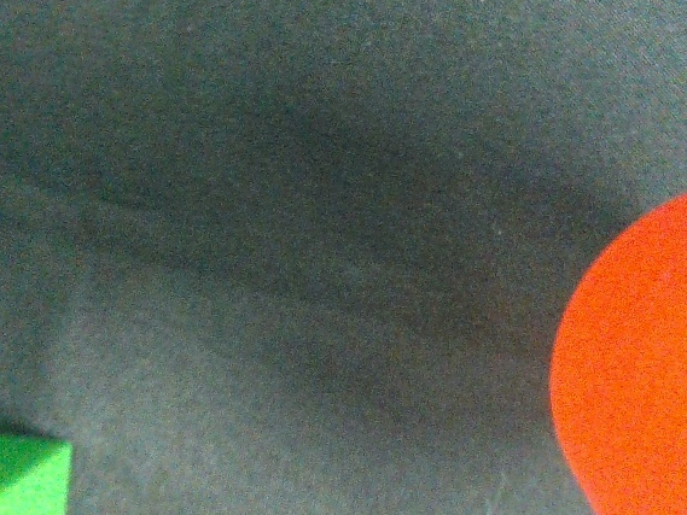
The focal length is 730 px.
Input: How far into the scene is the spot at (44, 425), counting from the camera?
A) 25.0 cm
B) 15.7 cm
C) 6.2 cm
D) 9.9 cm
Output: B) 15.7 cm
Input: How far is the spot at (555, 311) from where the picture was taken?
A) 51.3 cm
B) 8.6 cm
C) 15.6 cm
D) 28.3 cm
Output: C) 15.6 cm
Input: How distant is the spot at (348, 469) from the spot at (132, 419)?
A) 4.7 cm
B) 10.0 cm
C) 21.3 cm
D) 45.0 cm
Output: A) 4.7 cm
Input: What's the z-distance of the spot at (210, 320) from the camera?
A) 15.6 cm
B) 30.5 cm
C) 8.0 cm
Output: A) 15.6 cm
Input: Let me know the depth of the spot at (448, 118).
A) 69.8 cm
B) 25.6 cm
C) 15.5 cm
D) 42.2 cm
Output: C) 15.5 cm
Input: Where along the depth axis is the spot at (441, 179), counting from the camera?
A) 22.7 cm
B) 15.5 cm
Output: B) 15.5 cm
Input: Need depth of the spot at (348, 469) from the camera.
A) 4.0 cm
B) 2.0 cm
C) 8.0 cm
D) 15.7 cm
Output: D) 15.7 cm
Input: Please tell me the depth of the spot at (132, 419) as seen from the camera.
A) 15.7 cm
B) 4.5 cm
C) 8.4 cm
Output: A) 15.7 cm
